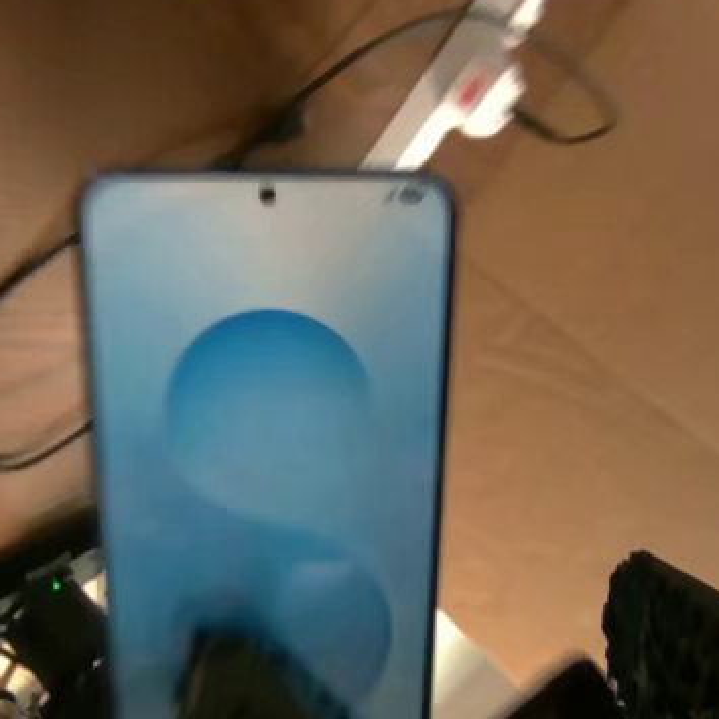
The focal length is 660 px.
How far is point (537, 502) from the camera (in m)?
0.881
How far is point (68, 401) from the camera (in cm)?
38.7
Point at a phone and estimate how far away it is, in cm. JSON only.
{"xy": [267, 279], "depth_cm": 12.4}
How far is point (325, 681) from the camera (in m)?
0.147
